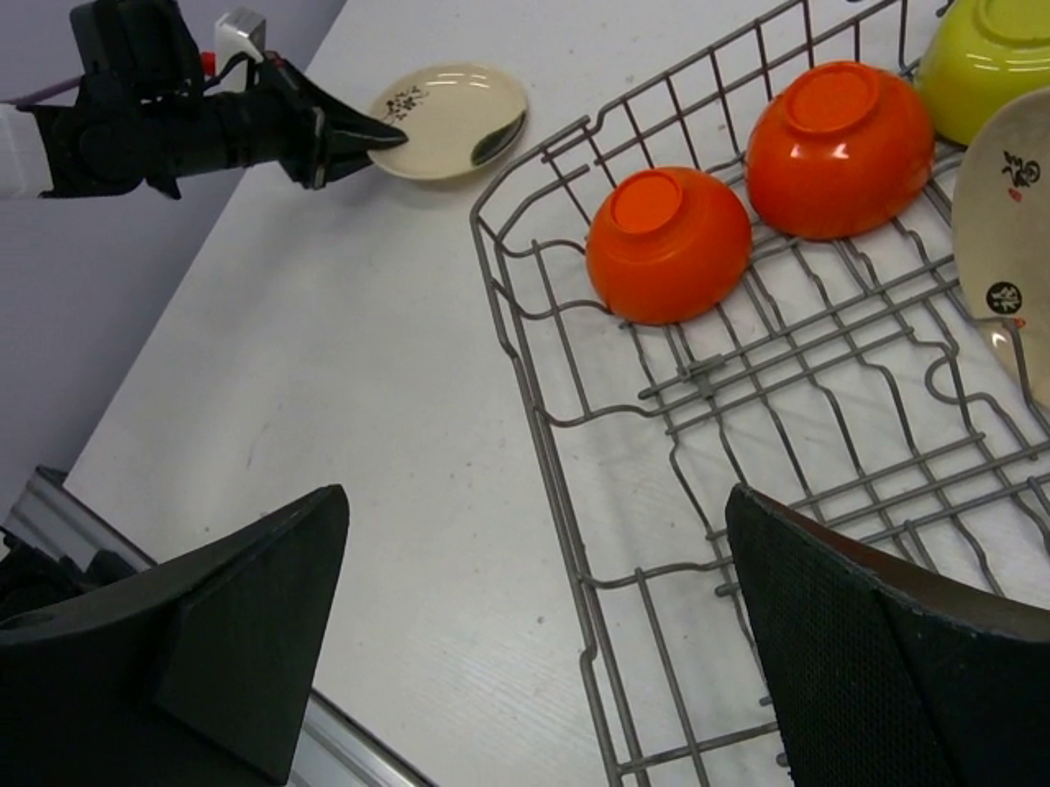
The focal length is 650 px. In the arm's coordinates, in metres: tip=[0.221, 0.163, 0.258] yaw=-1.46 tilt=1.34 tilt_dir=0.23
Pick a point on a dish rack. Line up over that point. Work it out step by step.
Dish rack: pixel (844, 389)
Going straight down, the gripper lands at: (736, 608)
Error right in the image ≈ 0.075 m
Error up in the image ≈ 0.115 m
Image right, in the arm's axes = (cos(yaw), sin(yaw)) = (cos(-1.46), sin(-1.46)) = (0.111, -0.994)
Image up, in the arm's axes = (-sin(yaw), cos(yaw)) = (0.994, 0.111)
Move = error right × image right + error up × image up = 0.075 × (0.111, -0.994) + 0.115 × (0.994, 0.111) = (0.123, -0.062) m
Goal = tip + move = (0.221, 0.163) + (0.123, -0.062) = (0.344, 0.101) m
Distance to move = √(0.123² + (-0.062)²) = 0.138 m
Lined up before the move (within 0.02 m)? 0.138 ≥ 0.02, so no
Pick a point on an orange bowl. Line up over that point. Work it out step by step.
Orange bowl: pixel (840, 148)
Going straight down, the gripper lands at: (736, 608)
Error right in the image ≈ 0.100 m
Error up in the image ≈ 0.234 m
Image right, in the arm's axes = (cos(yaw), sin(yaw)) = (cos(-1.46), sin(-1.46)) = (0.111, -0.994)
Image up, in the arm's axes = (-sin(yaw), cos(yaw)) = (0.994, 0.111)
Move = error right × image right + error up × image up = 0.100 × (0.111, -0.994) + 0.234 × (0.994, 0.111) = (0.244, -0.073) m
Goal = tip + move = (0.221, 0.163) + (0.244, -0.073) = (0.465, 0.090) m
Distance to move = √(0.244² + (-0.073)²) = 0.255 m
Lined up before the move (within 0.02 m)? 0.255 ≥ 0.02, so no
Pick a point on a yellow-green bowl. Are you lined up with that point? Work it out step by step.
Yellow-green bowl: pixel (986, 58)
Going straight down, the gripper lands at: (736, 608)
Error right in the image ≈ 0.178 m
Error up in the image ≈ 0.269 m
Image right, in the arm's axes = (cos(yaw), sin(yaw)) = (cos(-1.46), sin(-1.46)) = (0.111, -0.994)
Image up, in the arm's axes = (-sin(yaw), cos(yaw)) = (0.994, 0.111)
Move = error right × image right + error up × image up = 0.178 × (0.111, -0.994) + 0.269 × (0.994, 0.111) = (0.287, -0.147) m
Goal = tip + move = (0.221, 0.163) + (0.287, -0.147) = (0.508, 0.016) m
Distance to move = √(0.287² + (-0.147)²) = 0.322 m
Lined up (within 0.02 m)? 0.322 ≥ 0.02, so no
